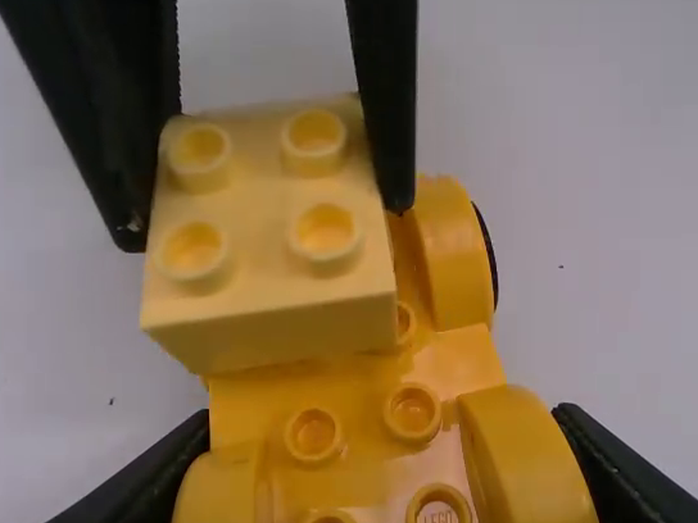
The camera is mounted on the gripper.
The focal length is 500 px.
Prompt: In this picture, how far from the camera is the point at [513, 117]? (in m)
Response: 0.149m.

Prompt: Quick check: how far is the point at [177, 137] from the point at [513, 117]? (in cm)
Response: 10.9cm.

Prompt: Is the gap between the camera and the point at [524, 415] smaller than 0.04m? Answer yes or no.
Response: No.

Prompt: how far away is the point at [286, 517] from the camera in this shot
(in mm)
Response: 76mm.

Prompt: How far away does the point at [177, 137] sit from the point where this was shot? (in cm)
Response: 7.5cm.

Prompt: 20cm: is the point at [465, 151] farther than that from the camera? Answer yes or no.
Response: No.

